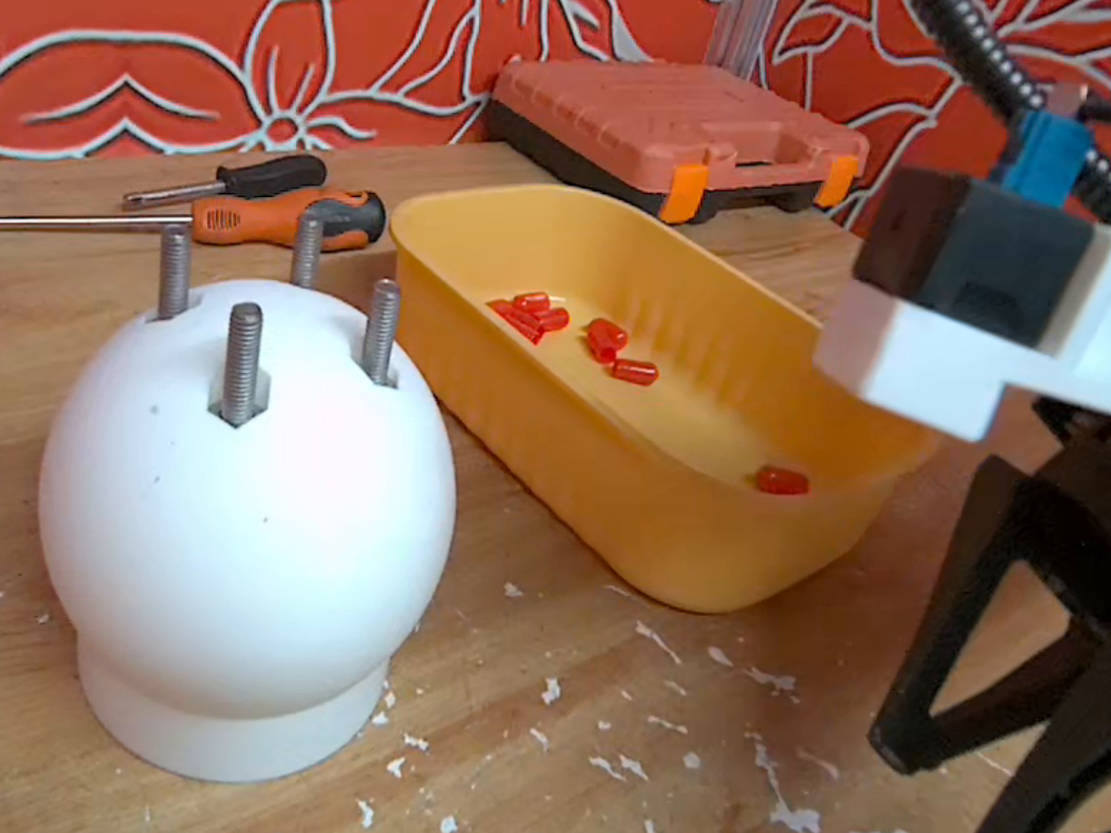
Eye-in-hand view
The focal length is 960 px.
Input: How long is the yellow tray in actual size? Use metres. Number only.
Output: 0.247
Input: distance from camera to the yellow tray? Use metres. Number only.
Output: 0.347
